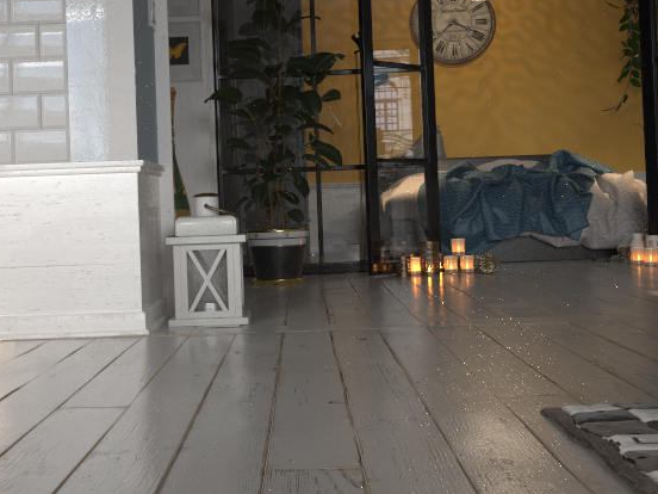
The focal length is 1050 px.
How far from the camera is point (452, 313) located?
398 centimetres

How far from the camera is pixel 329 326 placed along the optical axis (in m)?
3.65

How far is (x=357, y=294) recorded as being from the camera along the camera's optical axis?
4.96 metres

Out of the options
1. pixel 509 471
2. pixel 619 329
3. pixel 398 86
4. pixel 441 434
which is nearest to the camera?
pixel 509 471

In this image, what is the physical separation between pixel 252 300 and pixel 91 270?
1.26 metres

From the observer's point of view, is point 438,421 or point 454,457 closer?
point 454,457

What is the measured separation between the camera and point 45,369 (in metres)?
2.88

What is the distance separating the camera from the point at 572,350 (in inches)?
116

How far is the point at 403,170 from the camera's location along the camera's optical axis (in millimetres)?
6163

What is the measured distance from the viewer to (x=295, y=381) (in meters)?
2.56

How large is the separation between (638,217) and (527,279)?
1689 millimetres

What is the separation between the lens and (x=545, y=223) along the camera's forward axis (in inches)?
268

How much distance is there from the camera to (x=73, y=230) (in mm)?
3583

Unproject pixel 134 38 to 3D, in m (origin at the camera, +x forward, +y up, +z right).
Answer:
(3.55, 0.71, -0.67)

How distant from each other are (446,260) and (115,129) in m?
2.89

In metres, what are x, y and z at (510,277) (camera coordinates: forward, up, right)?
(5.66, -0.16, 0.96)

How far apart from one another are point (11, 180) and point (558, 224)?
4131 millimetres

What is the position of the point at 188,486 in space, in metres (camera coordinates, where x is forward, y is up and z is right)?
(1.65, -0.37, -0.22)

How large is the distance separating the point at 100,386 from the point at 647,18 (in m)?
4.83

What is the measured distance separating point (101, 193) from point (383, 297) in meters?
1.57

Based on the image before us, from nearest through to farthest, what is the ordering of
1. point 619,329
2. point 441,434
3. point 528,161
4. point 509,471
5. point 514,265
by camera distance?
point 509,471 → point 441,434 → point 619,329 → point 514,265 → point 528,161

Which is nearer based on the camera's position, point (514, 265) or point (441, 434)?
point (441, 434)

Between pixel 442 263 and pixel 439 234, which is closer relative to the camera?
pixel 439 234
